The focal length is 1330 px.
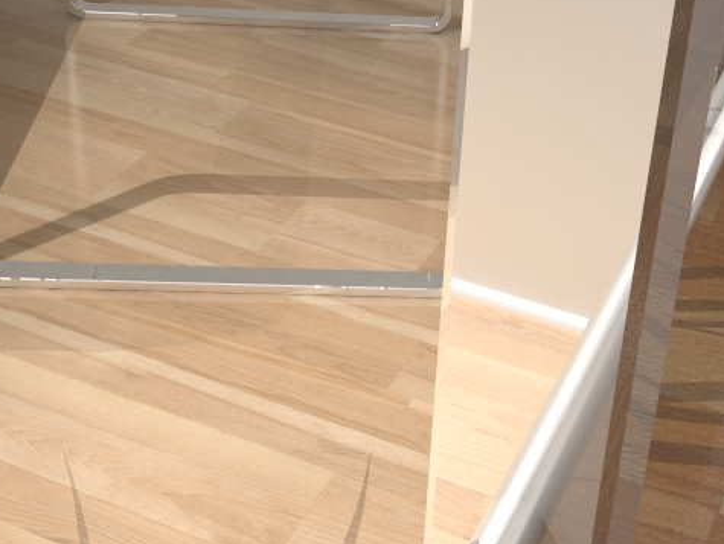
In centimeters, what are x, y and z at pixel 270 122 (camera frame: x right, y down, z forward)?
(-10, -16, 143)

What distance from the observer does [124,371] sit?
111cm

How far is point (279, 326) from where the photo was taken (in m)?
1.15

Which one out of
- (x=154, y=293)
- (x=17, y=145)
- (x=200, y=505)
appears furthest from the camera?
(x=17, y=145)

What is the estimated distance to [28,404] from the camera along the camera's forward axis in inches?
42.3

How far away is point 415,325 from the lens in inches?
45.6

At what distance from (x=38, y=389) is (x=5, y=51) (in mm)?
584

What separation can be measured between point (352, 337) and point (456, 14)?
0.65 meters

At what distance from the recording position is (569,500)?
0.68 ft

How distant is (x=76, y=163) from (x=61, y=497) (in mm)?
446

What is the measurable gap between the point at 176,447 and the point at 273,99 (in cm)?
53

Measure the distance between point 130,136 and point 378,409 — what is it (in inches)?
18.7

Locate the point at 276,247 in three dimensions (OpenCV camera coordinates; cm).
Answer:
(-8, -2, 125)

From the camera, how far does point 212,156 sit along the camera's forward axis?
4.49ft

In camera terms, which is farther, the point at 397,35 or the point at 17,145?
the point at 397,35

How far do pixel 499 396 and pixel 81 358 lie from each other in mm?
950

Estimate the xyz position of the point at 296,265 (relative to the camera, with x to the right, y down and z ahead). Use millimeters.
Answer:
(-58, -7, 1225)

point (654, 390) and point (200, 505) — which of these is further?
point (200, 505)

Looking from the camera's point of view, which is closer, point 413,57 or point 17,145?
point 17,145

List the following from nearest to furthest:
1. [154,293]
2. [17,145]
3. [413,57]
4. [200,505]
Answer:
[200,505] → [154,293] → [17,145] → [413,57]

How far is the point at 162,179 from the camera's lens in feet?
4.38

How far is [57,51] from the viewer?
1.54 metres

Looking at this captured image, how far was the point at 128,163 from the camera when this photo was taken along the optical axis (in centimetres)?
135
